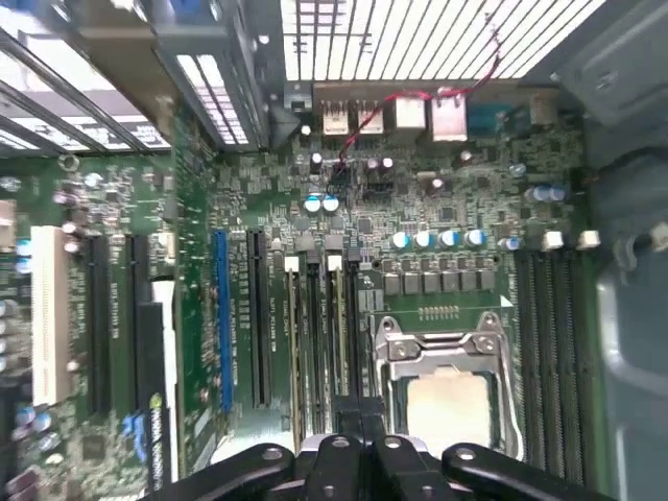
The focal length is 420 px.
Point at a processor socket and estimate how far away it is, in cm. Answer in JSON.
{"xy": [444, 381], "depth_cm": 21.5}
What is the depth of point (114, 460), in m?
0.209
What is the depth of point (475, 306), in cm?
22.4
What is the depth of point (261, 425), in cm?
21.4
